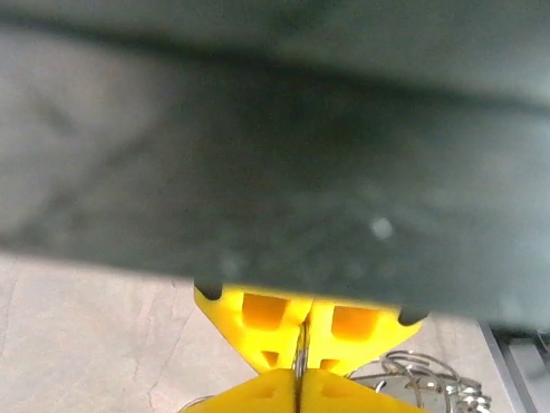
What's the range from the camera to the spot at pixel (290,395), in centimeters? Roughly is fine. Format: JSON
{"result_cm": 8}

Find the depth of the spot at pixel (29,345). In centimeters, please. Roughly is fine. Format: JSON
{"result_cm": 32}

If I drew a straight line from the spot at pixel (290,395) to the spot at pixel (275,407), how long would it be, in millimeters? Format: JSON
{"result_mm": 5}

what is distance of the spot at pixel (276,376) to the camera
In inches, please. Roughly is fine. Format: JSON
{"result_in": 3}

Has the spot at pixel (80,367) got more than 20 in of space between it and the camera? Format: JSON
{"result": false}

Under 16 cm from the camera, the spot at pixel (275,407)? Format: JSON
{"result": true}

